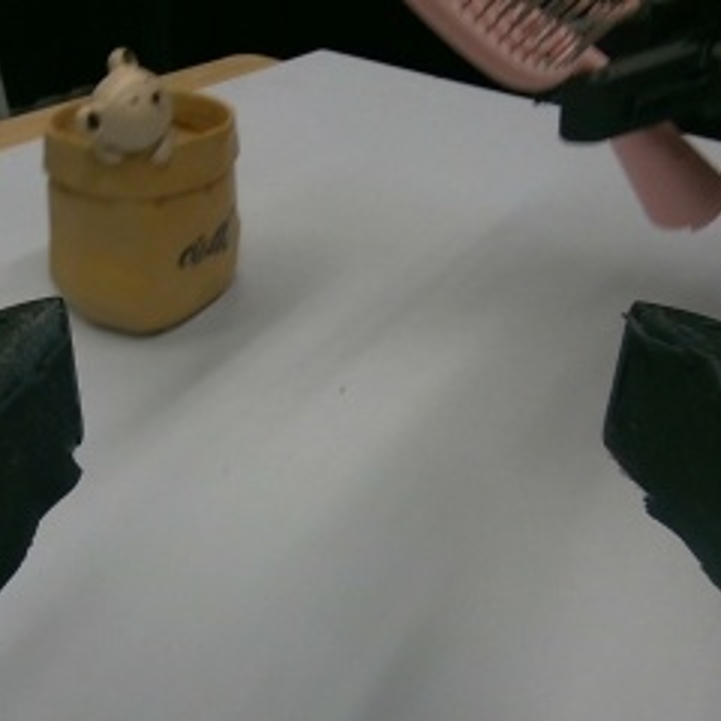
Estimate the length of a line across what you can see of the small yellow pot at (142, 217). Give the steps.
Real size ≈ 7.4 cm
Edge pixels: (51, 215), (237, 209)
Size in pixels = √((237 − 51)² + (215 − 209)²) = 186 px
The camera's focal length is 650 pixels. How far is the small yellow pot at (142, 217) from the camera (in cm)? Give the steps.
Depth = focal length × real size ÷ size in pixels = 650 × 7.4 ÷ 186 = 25.9 cm
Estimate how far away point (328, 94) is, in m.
0.55
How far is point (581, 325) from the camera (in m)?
0.29
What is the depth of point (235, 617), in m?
0.18
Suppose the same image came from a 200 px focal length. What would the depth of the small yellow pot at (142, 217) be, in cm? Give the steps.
Depth = focal length × real size ÷ size in pixels = 200 × 7.4 ÷ 186 = 8.0 cm
